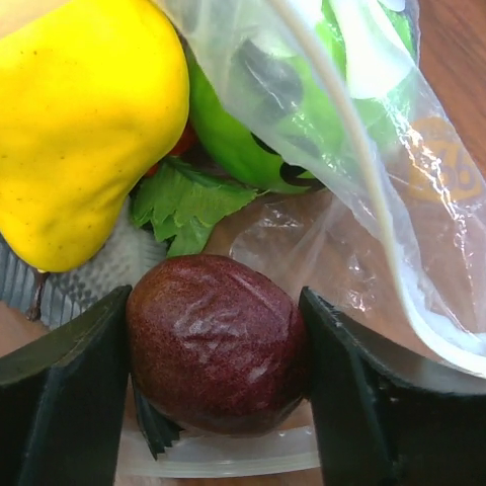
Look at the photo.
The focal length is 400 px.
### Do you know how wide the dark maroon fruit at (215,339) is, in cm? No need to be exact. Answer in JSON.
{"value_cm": 5}

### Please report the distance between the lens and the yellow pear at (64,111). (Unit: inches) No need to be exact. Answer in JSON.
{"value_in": 4}

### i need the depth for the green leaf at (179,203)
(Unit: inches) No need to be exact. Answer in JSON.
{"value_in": 6}

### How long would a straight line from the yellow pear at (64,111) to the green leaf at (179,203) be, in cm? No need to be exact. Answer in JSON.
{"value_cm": 6}

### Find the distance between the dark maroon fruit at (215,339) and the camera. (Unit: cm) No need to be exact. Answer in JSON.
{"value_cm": 11}

